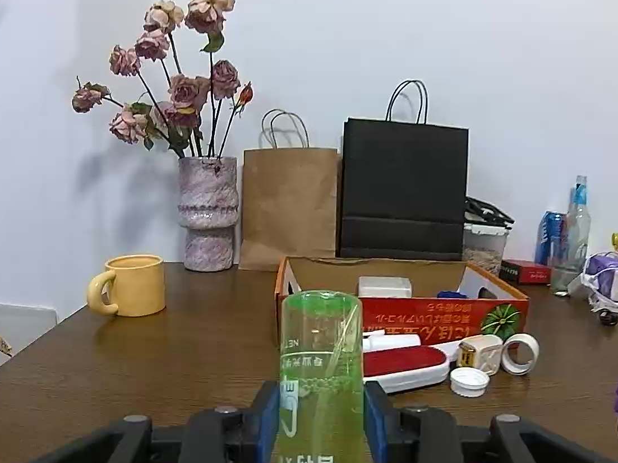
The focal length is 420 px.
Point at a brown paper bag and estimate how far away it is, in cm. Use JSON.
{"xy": [289, 206], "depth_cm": 85.9}
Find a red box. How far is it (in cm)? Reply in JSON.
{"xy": [516, 272], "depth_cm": 86.3}
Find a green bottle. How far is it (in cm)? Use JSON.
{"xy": [319, 449], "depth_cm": 13.5}
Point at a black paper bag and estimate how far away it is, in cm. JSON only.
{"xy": [404, 178], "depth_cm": 79.8}
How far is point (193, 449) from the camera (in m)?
0.081
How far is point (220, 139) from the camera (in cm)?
87.8
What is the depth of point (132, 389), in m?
0.391
